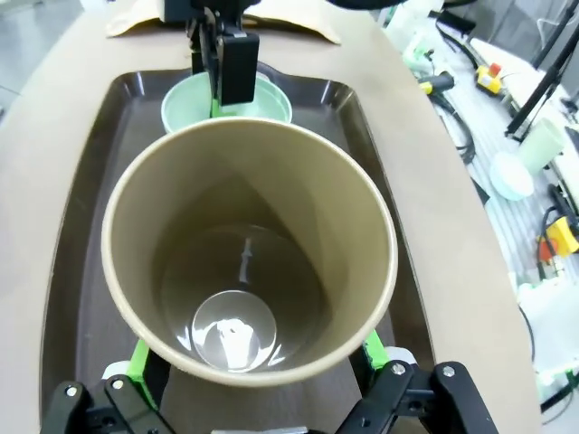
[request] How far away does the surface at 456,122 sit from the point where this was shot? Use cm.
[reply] ~68.7 cm
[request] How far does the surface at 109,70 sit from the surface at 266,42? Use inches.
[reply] ~9.2 in
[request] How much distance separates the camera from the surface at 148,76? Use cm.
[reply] ~33.2 cm
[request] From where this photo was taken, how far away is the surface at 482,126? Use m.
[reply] ~0.712 m
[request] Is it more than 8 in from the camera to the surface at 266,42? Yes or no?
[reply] yes
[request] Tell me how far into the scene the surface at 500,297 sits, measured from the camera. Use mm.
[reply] ~290 mm
